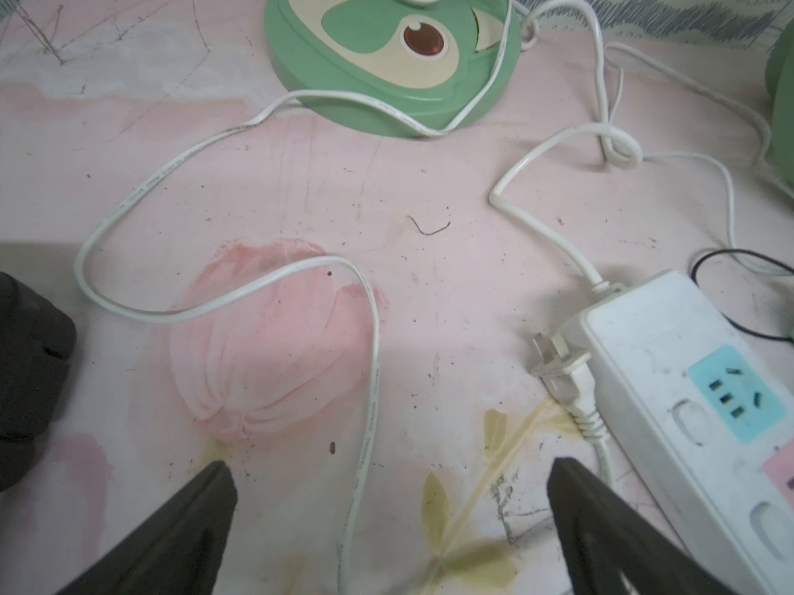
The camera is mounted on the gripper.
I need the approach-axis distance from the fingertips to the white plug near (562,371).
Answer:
The white plug near (562,371) is 71 mm ahead.
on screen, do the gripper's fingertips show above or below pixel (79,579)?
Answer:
In the picture, the gripper's fingertips are above pixel (79,579).
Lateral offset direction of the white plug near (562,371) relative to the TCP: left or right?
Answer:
It's right for the white plug near (562,371).
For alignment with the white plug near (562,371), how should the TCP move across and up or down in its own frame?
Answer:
Move the gripper 84 mm right and 22 mm down.
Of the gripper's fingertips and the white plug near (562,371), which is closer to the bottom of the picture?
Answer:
The gripper's fingertips are nearer the bottom of the picture than the white plug near (562,371).
